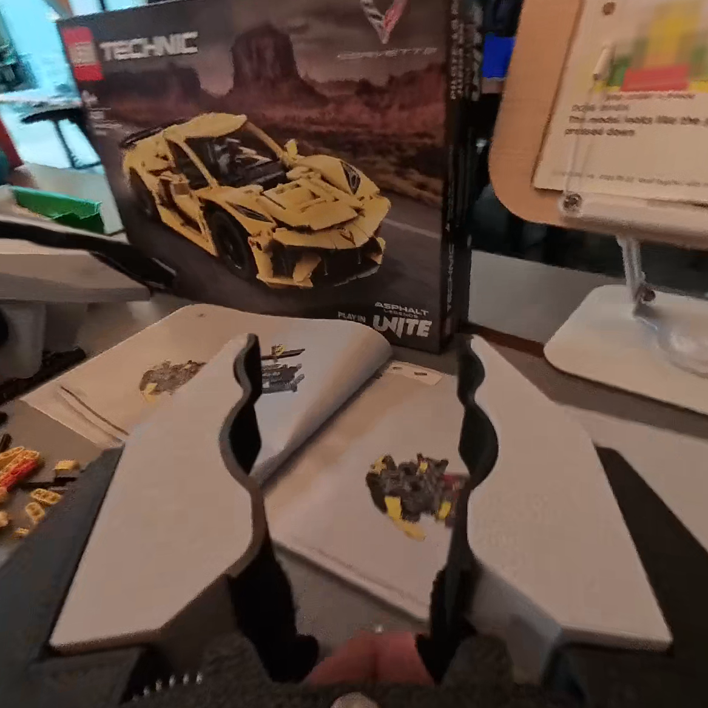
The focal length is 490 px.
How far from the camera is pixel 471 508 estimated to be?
77mm

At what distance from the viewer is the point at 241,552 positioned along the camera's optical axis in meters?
0.07

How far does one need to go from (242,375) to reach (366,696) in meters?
0.08

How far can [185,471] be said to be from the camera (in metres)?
0.09

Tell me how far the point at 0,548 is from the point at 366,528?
22.5cm

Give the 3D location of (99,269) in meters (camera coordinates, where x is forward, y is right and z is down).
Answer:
(0.192, -0.097, -0.031)

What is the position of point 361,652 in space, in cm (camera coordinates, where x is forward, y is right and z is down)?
(21.3, 0.4, 13.7)

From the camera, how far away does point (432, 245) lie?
1.229 ft

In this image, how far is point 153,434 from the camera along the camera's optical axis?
0.310 ft

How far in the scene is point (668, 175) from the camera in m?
0.29

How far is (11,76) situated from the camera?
17.026 feet

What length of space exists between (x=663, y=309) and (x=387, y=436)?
28.6 cm

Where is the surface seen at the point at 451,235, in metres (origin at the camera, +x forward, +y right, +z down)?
(0.382, 0.075, -0.089)

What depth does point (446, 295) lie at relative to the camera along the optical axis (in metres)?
0.40

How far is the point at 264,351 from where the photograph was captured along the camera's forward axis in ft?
1.45
